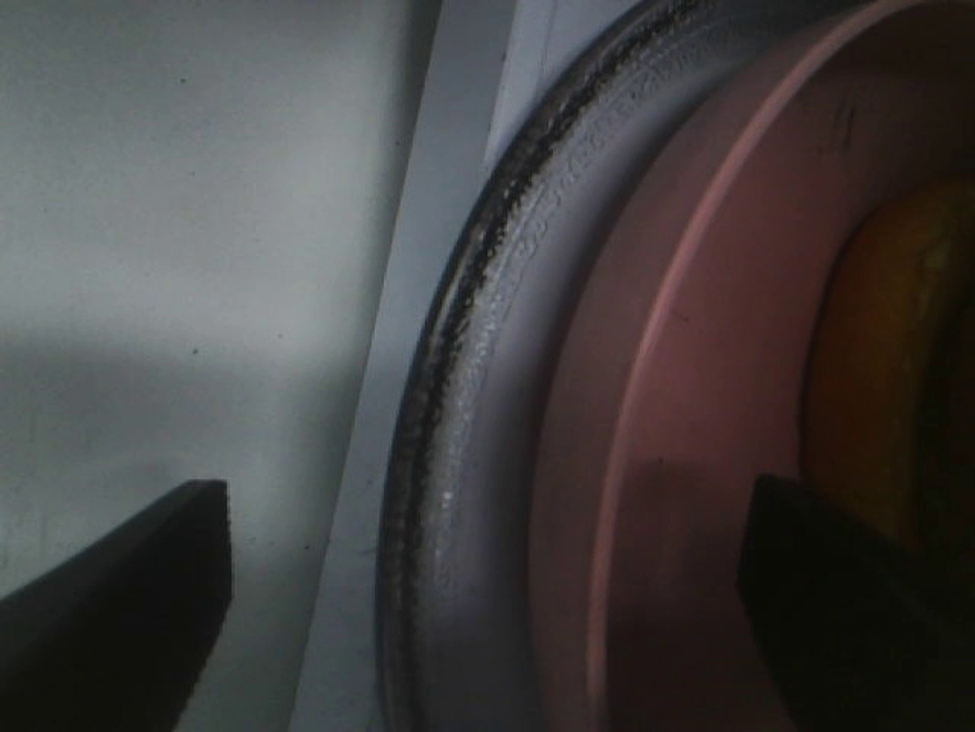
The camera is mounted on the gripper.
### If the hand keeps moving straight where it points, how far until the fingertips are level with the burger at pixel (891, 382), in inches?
2 in forward.

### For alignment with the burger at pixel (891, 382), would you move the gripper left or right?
Right, I think.

